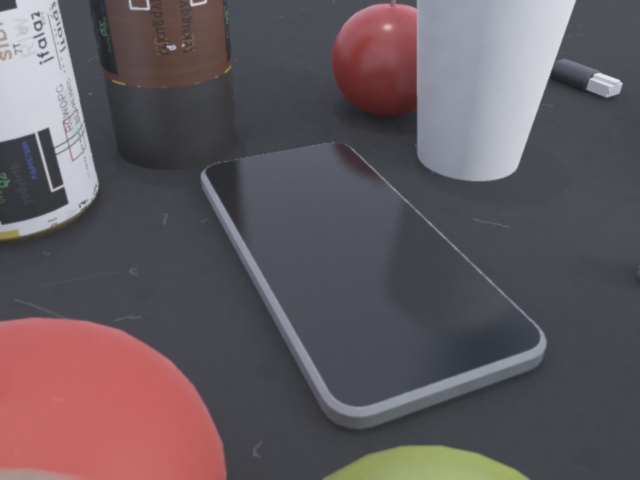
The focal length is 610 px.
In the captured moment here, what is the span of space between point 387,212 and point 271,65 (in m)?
0.204

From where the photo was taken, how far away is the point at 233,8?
1.721 feet

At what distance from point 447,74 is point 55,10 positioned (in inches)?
6.02

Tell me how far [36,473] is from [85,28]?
50.6 cm

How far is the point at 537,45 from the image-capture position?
0.242 m

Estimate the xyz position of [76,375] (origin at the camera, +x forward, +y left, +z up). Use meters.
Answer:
(0.098, 0.039, -0.022)

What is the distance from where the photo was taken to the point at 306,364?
0.583 ft

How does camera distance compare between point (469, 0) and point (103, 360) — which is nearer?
point (103, 360)

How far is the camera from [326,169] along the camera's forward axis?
0.894 ft

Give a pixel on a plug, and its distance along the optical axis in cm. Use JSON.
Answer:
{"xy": [584, 78], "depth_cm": 36.7}

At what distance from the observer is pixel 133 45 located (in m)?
0.255

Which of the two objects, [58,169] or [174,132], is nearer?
[58,169]

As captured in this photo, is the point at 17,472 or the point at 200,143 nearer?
the point at 17,472

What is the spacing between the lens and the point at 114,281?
219mm

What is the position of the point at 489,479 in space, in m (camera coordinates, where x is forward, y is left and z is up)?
(0.095, -0.026, -0.037)

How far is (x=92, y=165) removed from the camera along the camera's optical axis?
0.840ft

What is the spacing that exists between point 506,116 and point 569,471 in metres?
0.153

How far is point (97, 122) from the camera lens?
33.0cm
